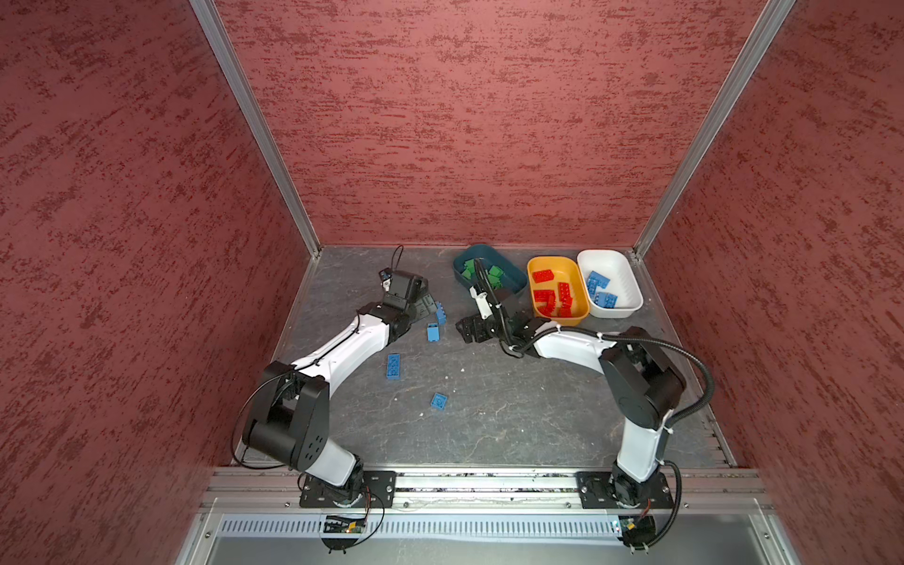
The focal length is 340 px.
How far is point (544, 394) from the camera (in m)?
0.903
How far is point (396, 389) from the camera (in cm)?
91.3
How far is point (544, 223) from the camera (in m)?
1.182
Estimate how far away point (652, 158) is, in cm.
99.3
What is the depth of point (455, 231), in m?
1.219
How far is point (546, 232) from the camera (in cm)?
121.8
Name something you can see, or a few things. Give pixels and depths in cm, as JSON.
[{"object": "blue long brick", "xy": [439, 400], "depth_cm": 87.5}, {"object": "red long brick", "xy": [544, 276], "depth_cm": 112.7}, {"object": "blue brick near teal bin", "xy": [394, 361], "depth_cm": 94.0}]
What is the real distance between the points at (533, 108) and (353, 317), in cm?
78.3
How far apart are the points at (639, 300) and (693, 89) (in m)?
0.565
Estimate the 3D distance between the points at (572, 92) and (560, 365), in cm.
71.1
